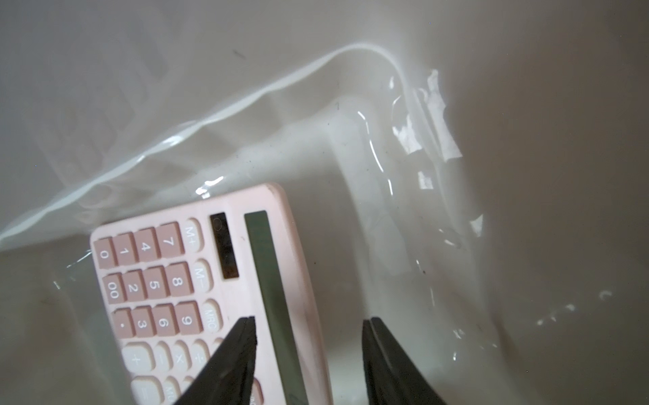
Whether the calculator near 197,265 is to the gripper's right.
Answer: Nope
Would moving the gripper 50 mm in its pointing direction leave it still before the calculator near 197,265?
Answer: Nope
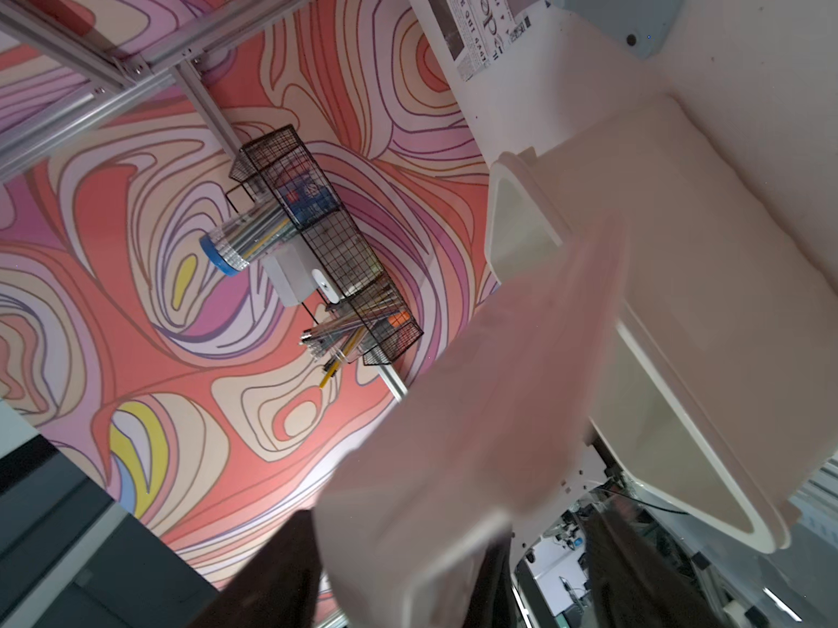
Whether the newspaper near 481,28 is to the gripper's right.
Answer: Yep
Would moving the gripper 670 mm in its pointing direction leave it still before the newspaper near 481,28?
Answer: Nope
